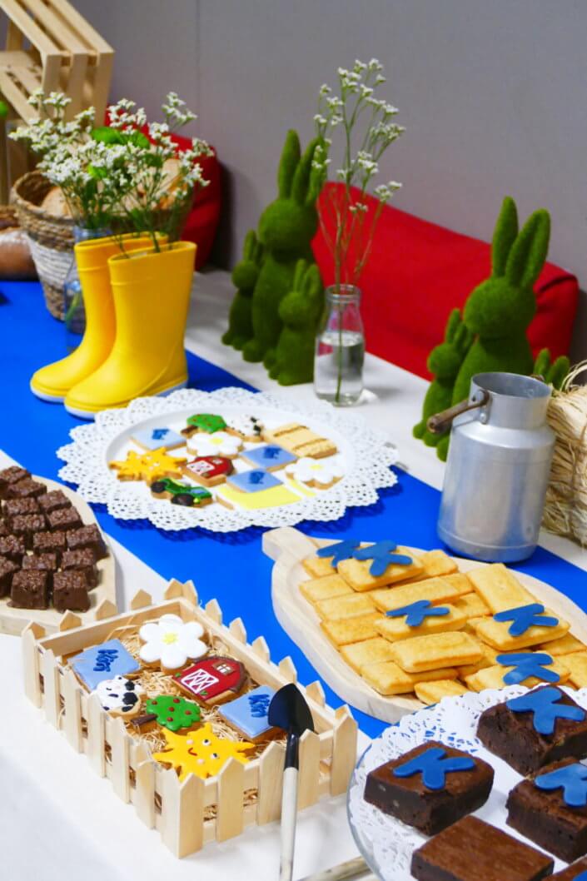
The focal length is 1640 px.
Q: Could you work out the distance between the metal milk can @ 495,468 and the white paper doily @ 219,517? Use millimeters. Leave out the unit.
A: 294
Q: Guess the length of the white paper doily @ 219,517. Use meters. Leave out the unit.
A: 0.368
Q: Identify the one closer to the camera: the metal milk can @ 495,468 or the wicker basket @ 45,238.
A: metal milk can
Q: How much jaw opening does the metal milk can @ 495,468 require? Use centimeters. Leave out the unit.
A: 10.0
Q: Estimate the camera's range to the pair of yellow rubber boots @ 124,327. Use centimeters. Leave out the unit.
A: 190.7
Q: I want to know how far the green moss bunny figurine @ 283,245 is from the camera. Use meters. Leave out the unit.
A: 1.990
